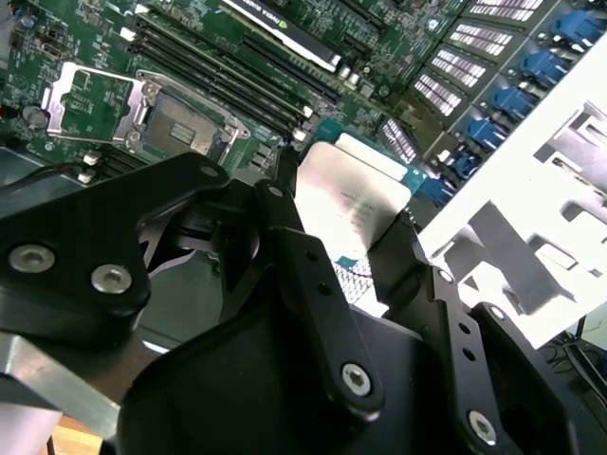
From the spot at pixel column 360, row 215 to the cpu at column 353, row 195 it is 0.9 centimeters.
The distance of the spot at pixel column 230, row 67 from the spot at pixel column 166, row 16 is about 5.7 centimeters.
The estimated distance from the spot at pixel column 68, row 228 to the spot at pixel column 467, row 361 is 8.9 centimeters.
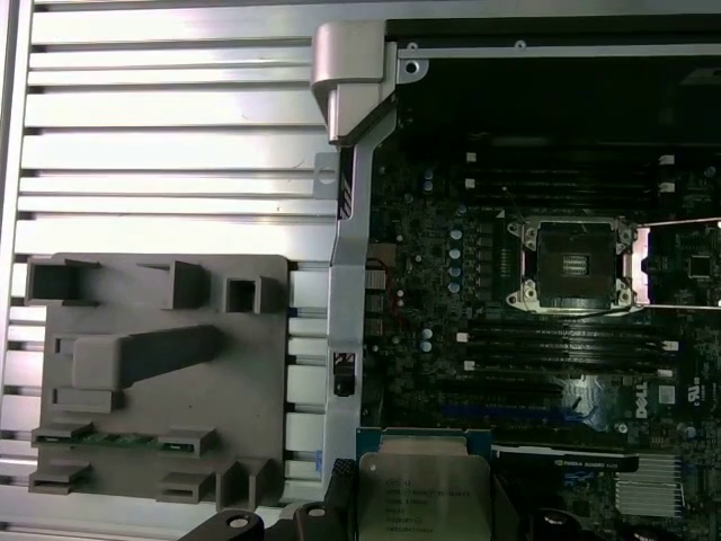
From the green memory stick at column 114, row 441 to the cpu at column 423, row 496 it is 32.5 centimeters.
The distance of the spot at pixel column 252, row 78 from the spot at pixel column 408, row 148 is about 15.7 centimeters.
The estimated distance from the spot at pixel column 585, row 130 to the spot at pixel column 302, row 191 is 22.1 centimeters.
